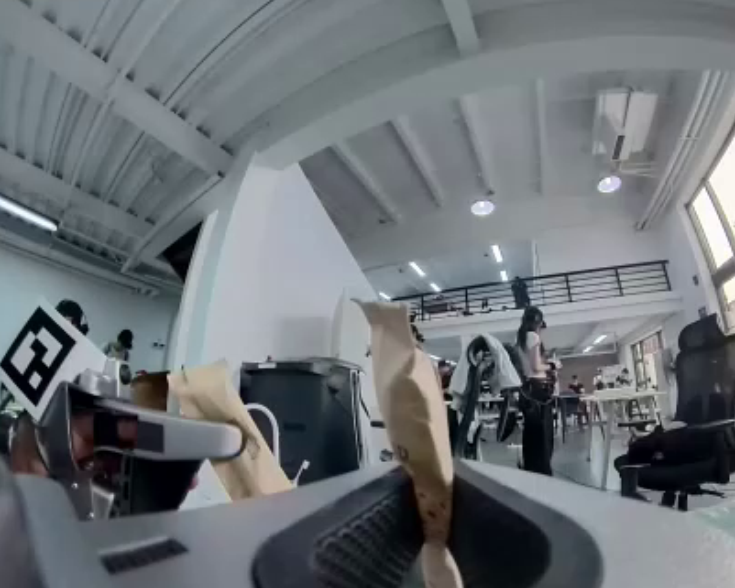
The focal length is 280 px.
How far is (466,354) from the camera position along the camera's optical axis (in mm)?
1267

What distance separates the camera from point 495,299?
610.0 cm

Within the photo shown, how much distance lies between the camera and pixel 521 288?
562.1 cm

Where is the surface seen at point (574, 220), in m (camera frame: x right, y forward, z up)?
(4.663, 5.157, 1.849)

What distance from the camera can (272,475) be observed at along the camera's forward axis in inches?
7.64

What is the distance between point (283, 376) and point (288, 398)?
0.117 m

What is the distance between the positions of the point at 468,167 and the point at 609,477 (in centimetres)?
637.9

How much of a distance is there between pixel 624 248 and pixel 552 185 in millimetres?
2235

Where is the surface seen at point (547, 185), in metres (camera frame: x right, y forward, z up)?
(4.097, 5.454, 2.707)

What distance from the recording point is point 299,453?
1223 millimetres

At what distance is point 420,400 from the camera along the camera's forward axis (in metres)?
0.083

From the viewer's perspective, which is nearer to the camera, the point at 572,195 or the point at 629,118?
the point at 629,118

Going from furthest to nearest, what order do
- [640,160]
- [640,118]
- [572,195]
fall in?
1. [572,195]
2. [640,160]
3. [640,118]

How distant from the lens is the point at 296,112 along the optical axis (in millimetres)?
1651

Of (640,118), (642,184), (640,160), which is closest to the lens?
(640,118)

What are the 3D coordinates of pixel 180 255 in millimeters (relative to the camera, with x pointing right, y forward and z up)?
(-2269, 3189, 490)

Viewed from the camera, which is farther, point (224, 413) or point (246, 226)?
point (246, 226)

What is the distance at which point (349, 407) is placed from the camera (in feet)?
4.786

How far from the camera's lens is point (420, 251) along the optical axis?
719.2 cm

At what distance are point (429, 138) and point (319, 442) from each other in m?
5.970

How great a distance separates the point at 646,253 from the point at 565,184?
2.475 m

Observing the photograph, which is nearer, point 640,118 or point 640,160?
point 640,118

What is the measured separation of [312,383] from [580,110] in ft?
19.823
